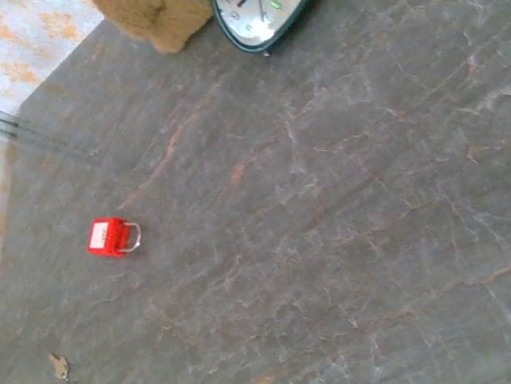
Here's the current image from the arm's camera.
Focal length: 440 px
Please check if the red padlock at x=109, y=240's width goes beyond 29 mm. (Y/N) Y
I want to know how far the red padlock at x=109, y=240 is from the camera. The camera sees the red padlock at x=109, y=240 at a depth of 445 mm.
